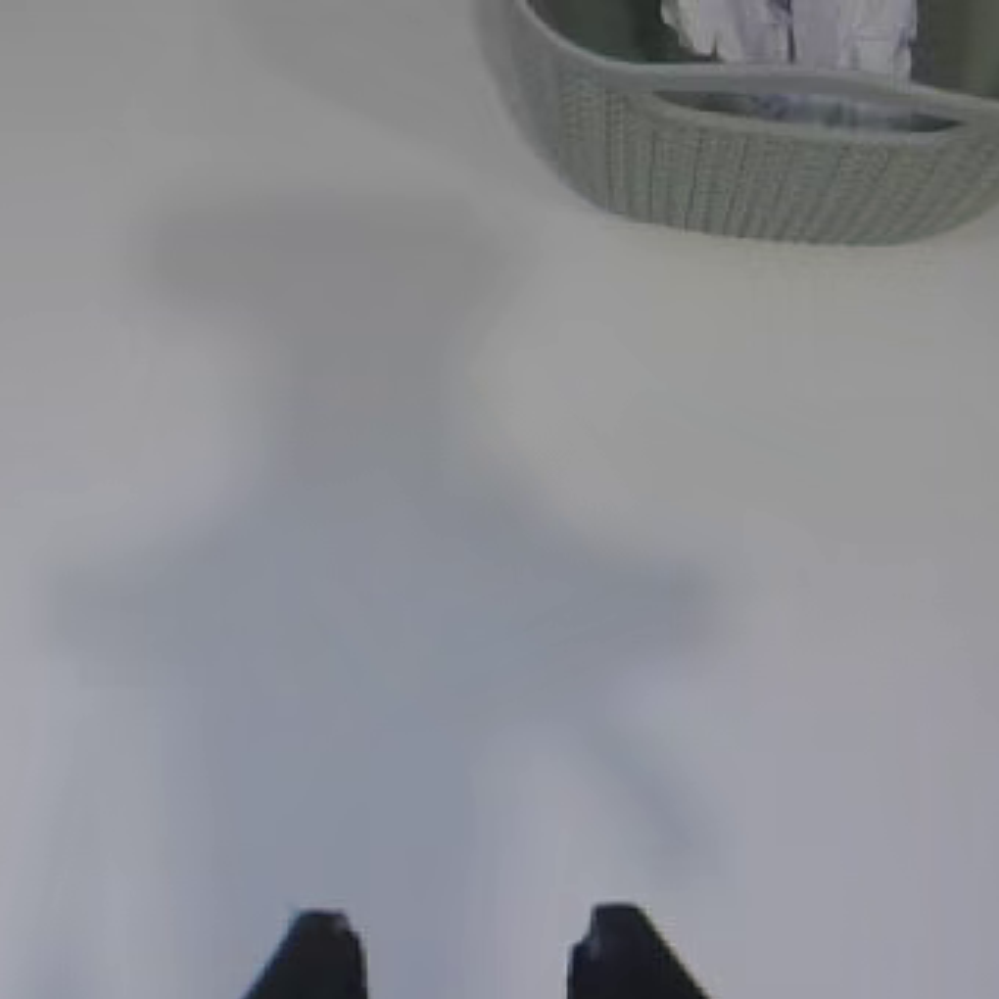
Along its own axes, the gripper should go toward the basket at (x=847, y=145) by 3.6 inches right and 1.6 inches up.
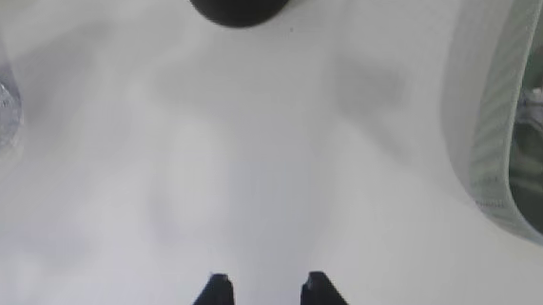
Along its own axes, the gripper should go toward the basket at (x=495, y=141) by 4.4 inches right and 0.0 inches up.
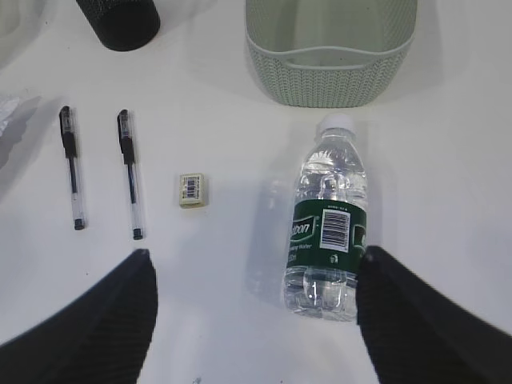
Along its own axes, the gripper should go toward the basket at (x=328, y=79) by 2.8 inches right and 0.2 inches up.
